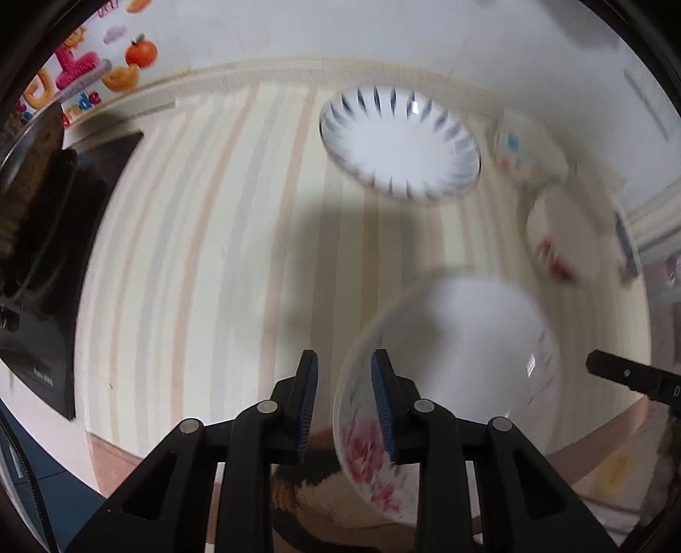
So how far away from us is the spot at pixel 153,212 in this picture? Roughly 22.5 centimetres from the viewpoint.
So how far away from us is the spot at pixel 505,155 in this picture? Roughly 23.4 centimetres from the viewpoint.
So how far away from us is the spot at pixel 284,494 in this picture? Roughly 16.8 centimetres from the viewpoint.
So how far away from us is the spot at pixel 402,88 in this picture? Roughly 28.4 centimetres from the viewpoint.
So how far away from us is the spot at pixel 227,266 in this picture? Roughly 21.8 centimetres from the viewpoint.
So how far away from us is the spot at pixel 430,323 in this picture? Roughly 18.5 centimetres from the viewpoint.
